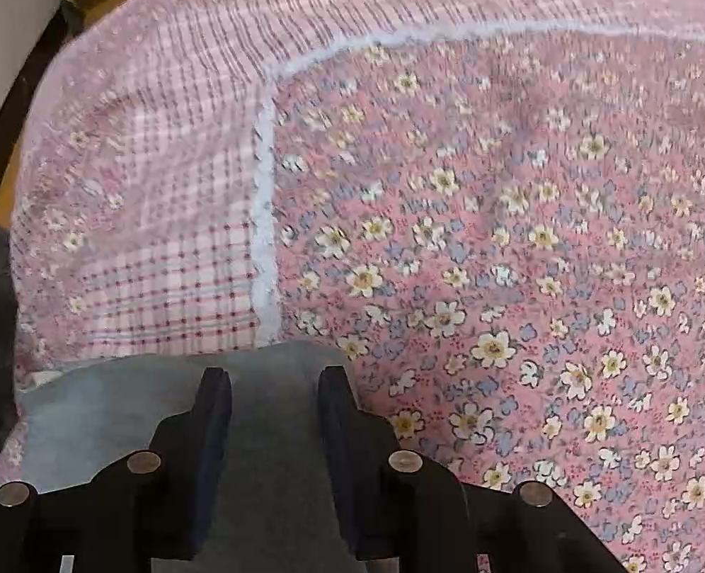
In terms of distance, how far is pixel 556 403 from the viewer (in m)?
0.125

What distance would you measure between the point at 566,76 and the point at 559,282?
0.326ft

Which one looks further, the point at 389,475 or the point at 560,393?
the point at 560,393

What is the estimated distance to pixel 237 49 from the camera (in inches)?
7.64

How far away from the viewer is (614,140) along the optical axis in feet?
0.500

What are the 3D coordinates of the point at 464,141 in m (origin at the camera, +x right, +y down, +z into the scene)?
(0.046, -0.056, 0.162)

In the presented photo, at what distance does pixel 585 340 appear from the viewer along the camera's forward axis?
0.428 ft

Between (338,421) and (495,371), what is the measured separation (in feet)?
0.198

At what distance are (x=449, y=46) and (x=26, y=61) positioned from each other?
1.880 metres

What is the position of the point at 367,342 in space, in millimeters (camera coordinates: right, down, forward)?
(5, 19, 144)

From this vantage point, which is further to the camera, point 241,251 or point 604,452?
point 241,251

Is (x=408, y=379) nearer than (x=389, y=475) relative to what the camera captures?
No

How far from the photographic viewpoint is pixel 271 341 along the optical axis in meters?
0.146

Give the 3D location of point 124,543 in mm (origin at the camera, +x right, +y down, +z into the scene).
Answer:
(-34, 42, 53)

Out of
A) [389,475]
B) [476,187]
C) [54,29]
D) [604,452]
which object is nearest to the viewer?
[389,475]

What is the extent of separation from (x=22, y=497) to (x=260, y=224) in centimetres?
12.3

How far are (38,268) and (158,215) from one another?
69mm

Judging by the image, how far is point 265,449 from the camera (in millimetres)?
123

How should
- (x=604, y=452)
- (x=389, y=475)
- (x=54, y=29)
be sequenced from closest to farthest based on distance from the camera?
(x=389, y=475), (x=604, y=452), (x=54, y=29)

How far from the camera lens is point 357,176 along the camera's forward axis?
6.27 inches

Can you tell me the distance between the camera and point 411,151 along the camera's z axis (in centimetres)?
16.1

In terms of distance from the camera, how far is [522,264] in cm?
14.5

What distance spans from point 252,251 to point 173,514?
0.106m
